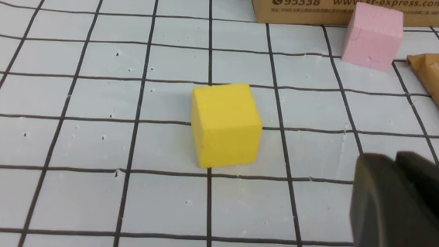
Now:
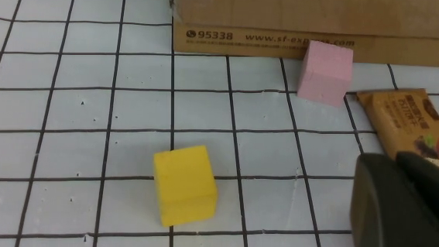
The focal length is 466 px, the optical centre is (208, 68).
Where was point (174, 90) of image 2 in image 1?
[212, 49]
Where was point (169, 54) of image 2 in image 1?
[207, 18]
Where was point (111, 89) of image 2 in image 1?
[146, 44]
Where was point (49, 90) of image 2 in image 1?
[84, 42]
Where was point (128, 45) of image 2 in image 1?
[165, 9]
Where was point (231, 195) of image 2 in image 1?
[273, 144]
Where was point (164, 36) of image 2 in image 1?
[201, 4]
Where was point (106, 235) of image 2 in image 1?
[139, 172]
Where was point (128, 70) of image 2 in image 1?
[164, 30]
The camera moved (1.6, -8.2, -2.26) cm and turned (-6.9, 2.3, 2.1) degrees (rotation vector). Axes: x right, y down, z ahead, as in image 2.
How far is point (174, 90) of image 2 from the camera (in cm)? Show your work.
Match in image 1: (212, 49)
Lens distortion: small
Corrected for the turn = (212, 49) rotated by (6.9, -2.3, -2.1) degrees = (191, -8)
Disparity in y = -8 - 90 = -98 px
Pixels from centre = -8 - 68 = -76 px
Depth = (focal length · move down - pixels from centre · move ahead) / disparity = (466 · (-8.2) - (-76) · (-2.26)) / (-98) = (-3821.2 - 171.76) / (-98) = -3992.96 / (-98) = 40.7 cm
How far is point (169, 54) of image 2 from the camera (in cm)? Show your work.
Match in image 1: (207, 18)
Lens distortion: small
Corrected for the turn = (207, 18) rotated by (6.9, -2.3, -2.1) degrees = (185, -39)
Disparity in y = -39 - 54 = -93 px
Pixels from centre = -39 - 68 = -107 px
Depth = (focal length · move down - pixels from centre · move ahead) / disparity = (466 · (-8.2) - (-107) · (-2.26)) / (-93) = (-3821.2 - 241.82) / (-93) = -4063.02 / (-93) = 43.7 cm
